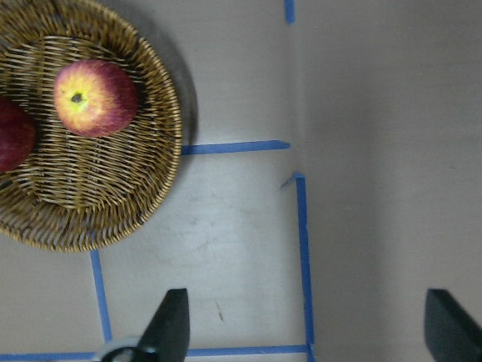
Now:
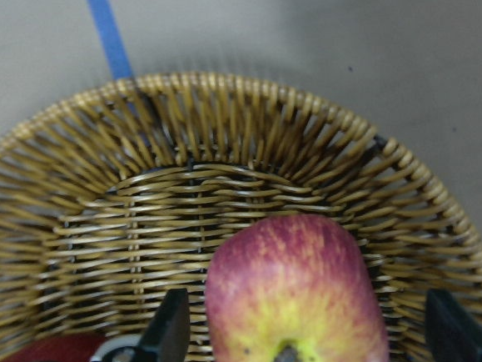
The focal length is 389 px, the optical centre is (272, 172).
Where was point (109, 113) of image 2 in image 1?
[35, 1]
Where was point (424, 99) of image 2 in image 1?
[185, 32]
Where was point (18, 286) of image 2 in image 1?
out of view
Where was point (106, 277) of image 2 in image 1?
[26, 82]
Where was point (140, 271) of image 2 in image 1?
[41, 82]
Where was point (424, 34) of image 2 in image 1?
[188, 2]
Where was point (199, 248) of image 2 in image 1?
hidden
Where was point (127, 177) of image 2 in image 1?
[43, 35]
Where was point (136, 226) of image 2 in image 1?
[43, 60]
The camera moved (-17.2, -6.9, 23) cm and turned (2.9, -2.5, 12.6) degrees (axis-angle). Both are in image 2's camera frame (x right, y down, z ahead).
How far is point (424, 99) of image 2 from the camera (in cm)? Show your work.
Same point in image 1: (185, 32)
Lens distortion: small
Corrected for the turn = (185, 32) rotated by (-2.9, 2.5, -12.6) degrees = (178, 75)
Shift in x = 178 - 424 = -246 px
Pixels from centre = 178 - 272 = -94 px
Depth = (focal length * move right - pixels from centre * move ahead) / shift = (389 * (-17.2) - (-94) * 23) / (-246) = (-6690.8 - (-2162)) / (-246) = -4528.8 / (-246) = 18.4 cm
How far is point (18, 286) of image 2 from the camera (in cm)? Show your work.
Same point in image 1: out of view, so can't triangulate
Depth by eye: about 18.8 cm
